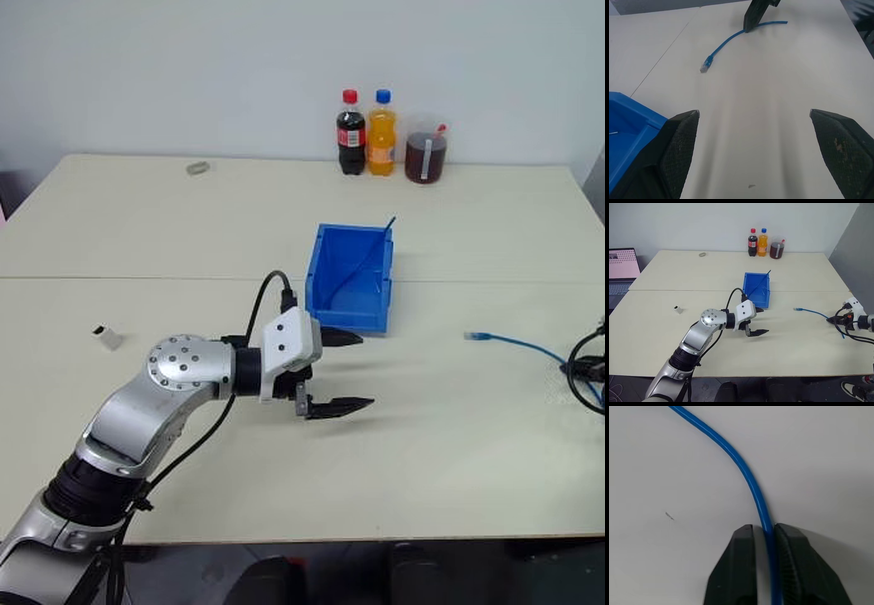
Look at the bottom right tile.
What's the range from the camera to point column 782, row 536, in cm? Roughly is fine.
Maybe 8 centimeters.

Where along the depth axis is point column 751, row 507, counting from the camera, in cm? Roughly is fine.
11 centimeters, roughly.

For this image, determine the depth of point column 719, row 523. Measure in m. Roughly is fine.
It's 0.11 meters away.

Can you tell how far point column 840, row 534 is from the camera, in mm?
It's about 91 millimeters away.

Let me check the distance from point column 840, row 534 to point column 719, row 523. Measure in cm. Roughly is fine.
They're about 6 centimeters apart.

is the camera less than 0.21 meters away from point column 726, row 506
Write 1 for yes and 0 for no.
1

